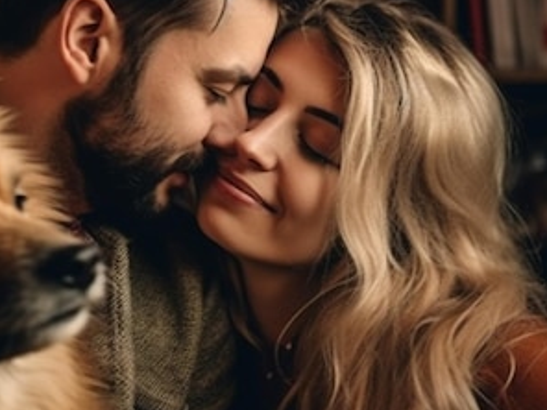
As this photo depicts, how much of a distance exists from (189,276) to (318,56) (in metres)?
0.40

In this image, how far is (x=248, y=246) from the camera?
5.71 feet

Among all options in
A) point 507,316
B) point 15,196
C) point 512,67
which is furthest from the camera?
point 512,67

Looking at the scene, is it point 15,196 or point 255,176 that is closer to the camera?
point 15,196

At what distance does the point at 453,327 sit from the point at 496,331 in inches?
2.7

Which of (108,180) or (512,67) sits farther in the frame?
(512,67)

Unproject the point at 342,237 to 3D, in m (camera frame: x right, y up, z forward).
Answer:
(0.10, -0.05, 1.73)

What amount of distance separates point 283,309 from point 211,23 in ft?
1.58

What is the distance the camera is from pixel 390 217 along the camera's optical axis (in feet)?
5.99

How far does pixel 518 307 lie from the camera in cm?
174

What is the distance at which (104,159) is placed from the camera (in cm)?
175

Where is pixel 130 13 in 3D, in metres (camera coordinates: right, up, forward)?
(-0.22, 0.30, 1.78)

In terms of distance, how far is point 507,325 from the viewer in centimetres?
171

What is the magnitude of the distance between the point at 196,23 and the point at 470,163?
0.48 metres

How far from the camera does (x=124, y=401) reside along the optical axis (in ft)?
5.28

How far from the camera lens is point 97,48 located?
177cm

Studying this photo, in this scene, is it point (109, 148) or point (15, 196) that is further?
point (109, 148)

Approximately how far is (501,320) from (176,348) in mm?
484

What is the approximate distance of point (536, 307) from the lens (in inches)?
73.9

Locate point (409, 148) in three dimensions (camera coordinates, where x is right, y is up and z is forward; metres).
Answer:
(0.21, 0.09, 1.77)

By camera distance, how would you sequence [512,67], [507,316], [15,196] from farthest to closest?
[512,67], [507,316], [15,196]

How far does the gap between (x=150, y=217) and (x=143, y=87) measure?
0.68 feet

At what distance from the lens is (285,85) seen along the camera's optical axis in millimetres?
1792
